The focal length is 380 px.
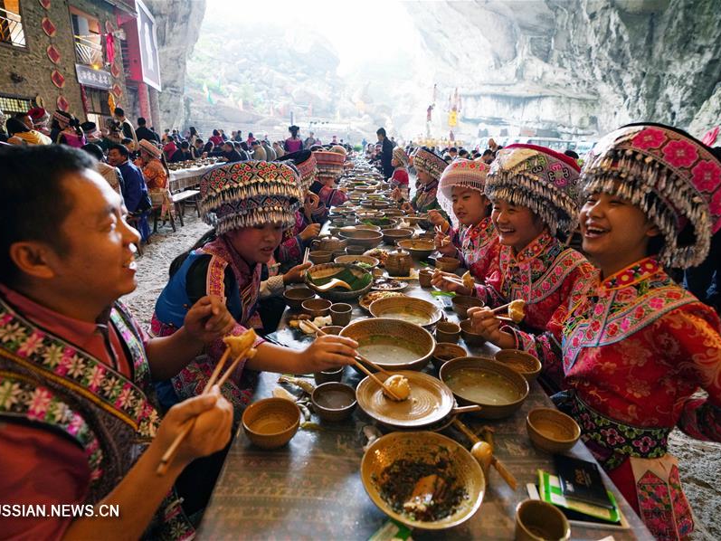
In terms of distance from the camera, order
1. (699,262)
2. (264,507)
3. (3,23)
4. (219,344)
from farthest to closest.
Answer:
(3,23) → (219,344) → (699,262) → (264,507)

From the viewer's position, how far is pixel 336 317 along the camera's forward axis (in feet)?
8.54

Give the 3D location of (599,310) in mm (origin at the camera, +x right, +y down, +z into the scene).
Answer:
(1276, 215, 2032)

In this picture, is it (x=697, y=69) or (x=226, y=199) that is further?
(x=697, y=69)

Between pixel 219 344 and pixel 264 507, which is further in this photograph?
pixel 219 344

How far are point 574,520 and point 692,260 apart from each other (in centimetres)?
141

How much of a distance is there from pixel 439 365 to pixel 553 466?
29.3 inches

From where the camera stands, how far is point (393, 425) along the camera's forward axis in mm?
1572

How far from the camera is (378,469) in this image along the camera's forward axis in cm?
143

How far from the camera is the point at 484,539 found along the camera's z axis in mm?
1227

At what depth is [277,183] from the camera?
2609 millimetres

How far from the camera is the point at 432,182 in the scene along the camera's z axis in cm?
714

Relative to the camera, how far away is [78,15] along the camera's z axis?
17724 millimetres

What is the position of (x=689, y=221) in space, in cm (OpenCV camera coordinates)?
(157, -23, 181)

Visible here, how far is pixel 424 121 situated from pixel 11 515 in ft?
252

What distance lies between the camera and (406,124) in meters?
77.9

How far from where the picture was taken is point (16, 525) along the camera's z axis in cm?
104

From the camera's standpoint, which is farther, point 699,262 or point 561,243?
point 561,243

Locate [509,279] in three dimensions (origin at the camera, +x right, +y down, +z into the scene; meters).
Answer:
(1.24, 0.08, 3.15)

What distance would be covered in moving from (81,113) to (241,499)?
863 inches

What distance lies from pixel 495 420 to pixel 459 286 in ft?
4.84

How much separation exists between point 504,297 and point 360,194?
5.93 m

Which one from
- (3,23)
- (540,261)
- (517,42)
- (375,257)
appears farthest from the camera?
(517,42)
